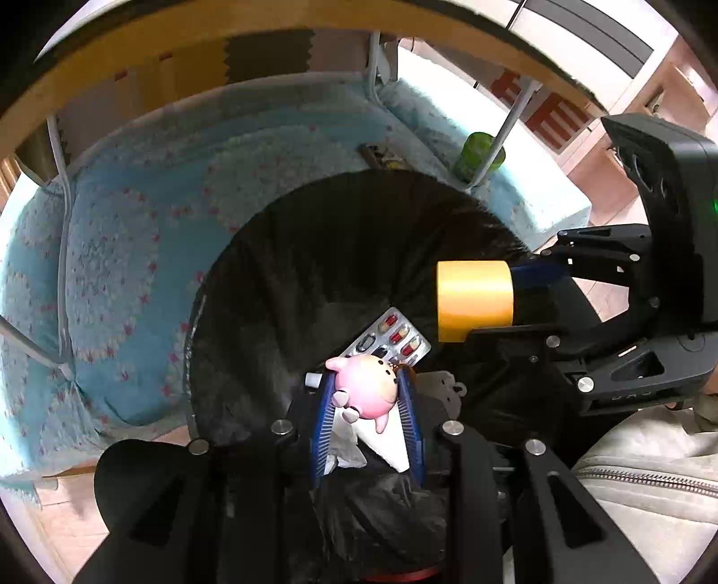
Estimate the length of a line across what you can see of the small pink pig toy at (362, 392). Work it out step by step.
Actual size ≈ 2.7 cm
Opposite edges: (359, 355), (365, 419)
Apparent size = √((365 - 359)² + (419 - 355)²) = 64 px
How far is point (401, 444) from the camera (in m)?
0.226
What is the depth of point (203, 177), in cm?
29.1
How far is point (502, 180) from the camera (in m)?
0.472
